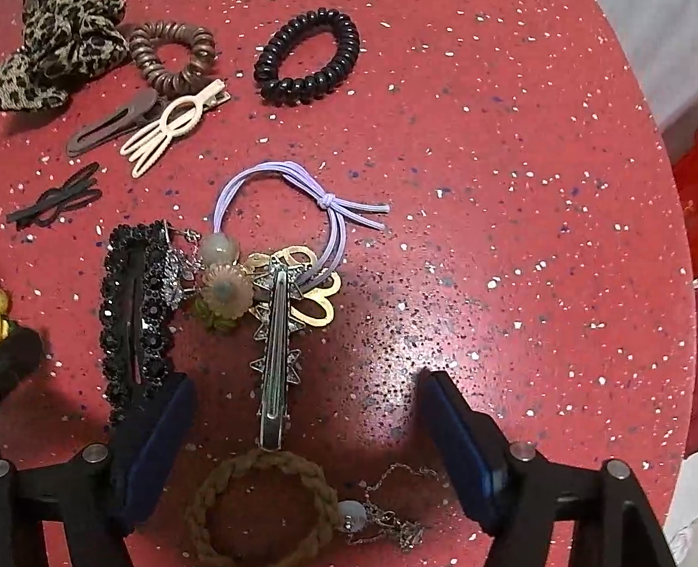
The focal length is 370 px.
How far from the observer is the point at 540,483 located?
0.07m

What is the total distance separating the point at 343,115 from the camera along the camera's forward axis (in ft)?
0.47

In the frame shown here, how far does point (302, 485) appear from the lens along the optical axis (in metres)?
0.12

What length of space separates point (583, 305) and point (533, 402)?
0.05m

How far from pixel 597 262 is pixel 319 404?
136 millimetres

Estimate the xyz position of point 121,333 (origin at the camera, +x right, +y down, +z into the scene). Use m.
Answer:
(-0.081, 0.018, 0.113)

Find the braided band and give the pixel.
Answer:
(263,518)

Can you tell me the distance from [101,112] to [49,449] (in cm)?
16.3

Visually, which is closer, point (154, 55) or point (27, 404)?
point (27, 404)

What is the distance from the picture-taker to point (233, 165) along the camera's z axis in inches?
5.37

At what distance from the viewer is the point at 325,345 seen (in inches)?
4.93

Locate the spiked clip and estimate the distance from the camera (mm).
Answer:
[275, 354], 114 mm

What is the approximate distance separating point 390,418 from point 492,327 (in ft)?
0.17

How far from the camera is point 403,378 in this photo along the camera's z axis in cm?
12.5

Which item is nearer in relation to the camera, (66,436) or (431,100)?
(66,436)

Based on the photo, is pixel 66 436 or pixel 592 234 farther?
pixel 592 234

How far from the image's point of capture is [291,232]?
0.432ft

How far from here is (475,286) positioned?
134 mm

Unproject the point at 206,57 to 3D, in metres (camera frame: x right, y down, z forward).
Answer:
(-0.059, -0.099, 0.130)
